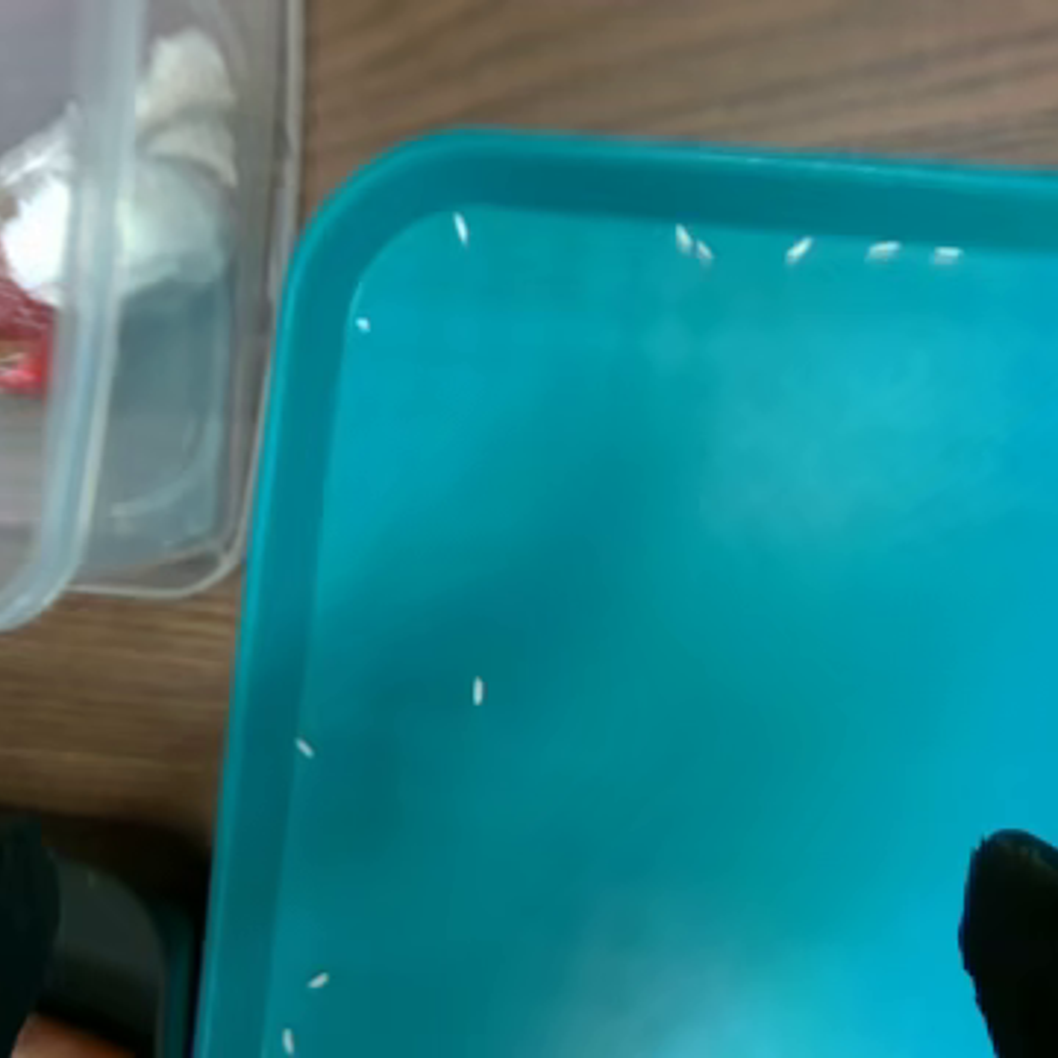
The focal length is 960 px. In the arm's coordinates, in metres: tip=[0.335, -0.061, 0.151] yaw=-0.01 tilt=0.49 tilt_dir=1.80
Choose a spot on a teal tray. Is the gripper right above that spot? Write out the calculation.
Teal tray: pixel (886, 483)
Where the gripper would land: (580, 673)
Offset right in the picture ≈ 0.076 m
Offset up in the picture ≈ 0.050 m
Picture right, in the arm's axes = (cos(yaw), sin(yaw)) = (cos(-0.01), sin(-0.01)) = (1.000, -0.010)
Picture up, in the arm's axes = (-sin(yaw), cos(yaw)) = (0.010, 1.000)
Move = offset right · picture right + offset up · picture up = 0.076 · (1.000, -0.010) + 0.050 · (0.010, 1.000) = (0.076, 0.049) m
Goal = tip + move = (0.335, -0.061) + (0.076, 0.049) = (0.411, -0.012) m
Length of the move = √(0.076² + 0.049²) = 0.090 m
Lined up (within 0.02 m)? 0.090 ≥ 0.02, so no
